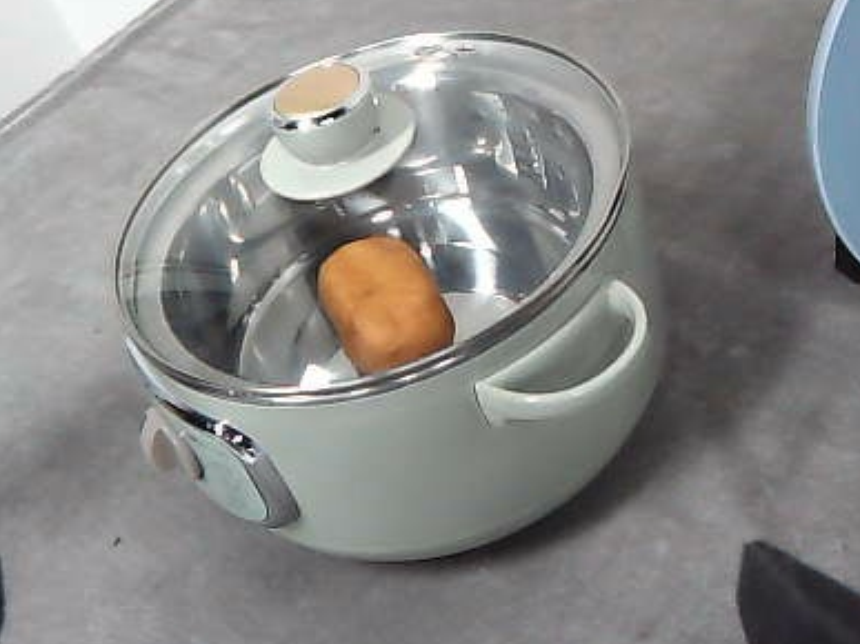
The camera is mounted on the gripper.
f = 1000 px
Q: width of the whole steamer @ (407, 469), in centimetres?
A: Roughly 22.7cm
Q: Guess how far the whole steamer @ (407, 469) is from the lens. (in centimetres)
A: Roughly 39.8cm
